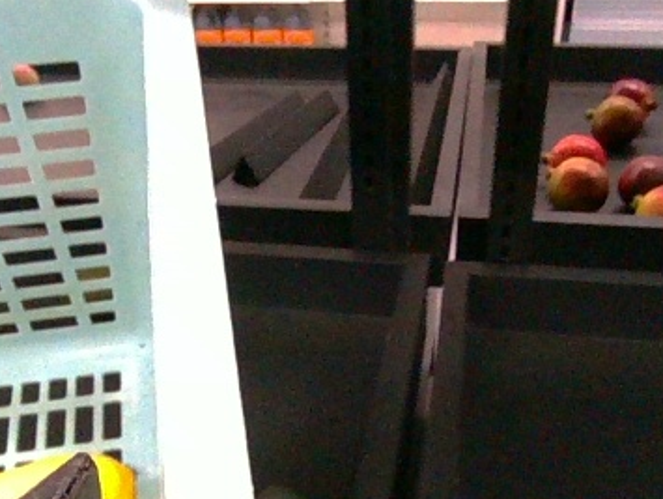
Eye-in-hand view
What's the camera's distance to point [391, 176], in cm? 69.6 cm.
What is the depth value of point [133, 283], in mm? 370 mm.
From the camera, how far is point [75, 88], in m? 0.307 m.
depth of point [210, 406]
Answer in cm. 16.8 cm.
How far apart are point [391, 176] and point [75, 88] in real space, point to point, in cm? 42.0 cm.
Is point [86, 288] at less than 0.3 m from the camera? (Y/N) N.
